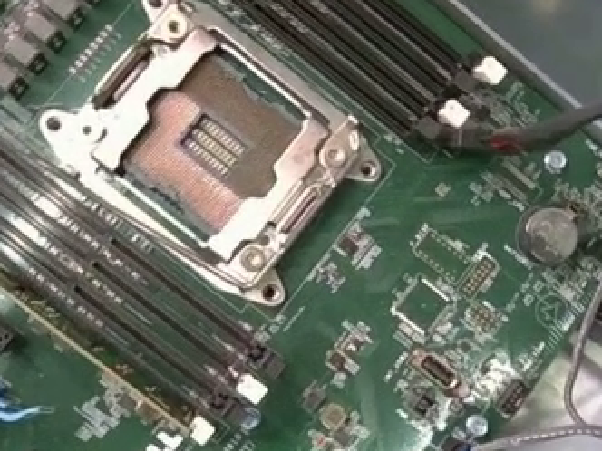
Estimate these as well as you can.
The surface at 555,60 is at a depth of 25 cm.
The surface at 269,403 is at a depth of 25 cm.
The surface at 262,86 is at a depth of 26 cm.
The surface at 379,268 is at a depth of 25 cm.
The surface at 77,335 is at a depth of 24 cm.
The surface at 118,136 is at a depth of 25 cm.
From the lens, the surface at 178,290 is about 24 cm away.
